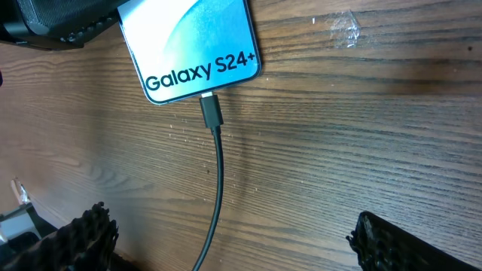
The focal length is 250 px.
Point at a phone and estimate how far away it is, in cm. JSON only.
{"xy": [190, 37], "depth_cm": 14.7}
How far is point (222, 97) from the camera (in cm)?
18.5
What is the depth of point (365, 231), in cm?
8.9
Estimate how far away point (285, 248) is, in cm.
21.0
